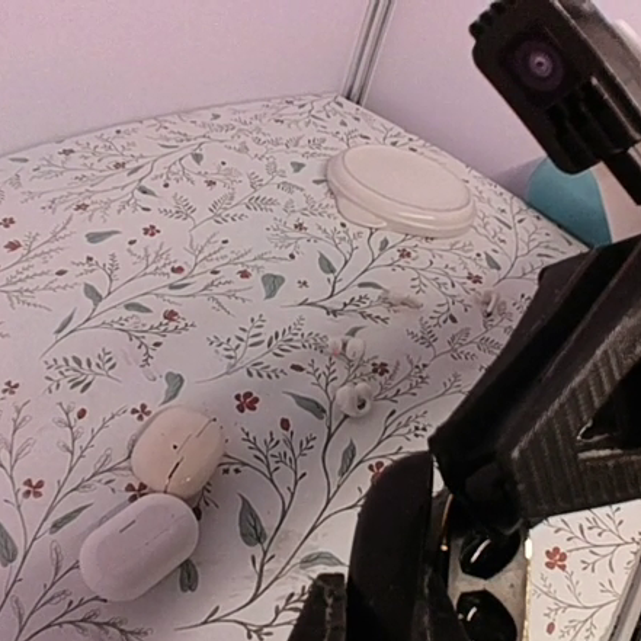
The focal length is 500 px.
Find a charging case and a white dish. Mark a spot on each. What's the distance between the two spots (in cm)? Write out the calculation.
Charging case: at (396, 560), depth: about 8.7 cm
White dish: at (400, 189), depth: about 52.5 cm
Offset across the image: about 20.9 cm
Depth offset = 52.5 - 8.7 = 43.8 cm
Total distance = sqrt(offset across the image^2 + depth offset^2) = sqrt(20.9^2 + 43.8^2) = 48.5 cm
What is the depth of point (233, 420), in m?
0.298
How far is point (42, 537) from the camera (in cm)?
20.7
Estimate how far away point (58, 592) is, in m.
0.191
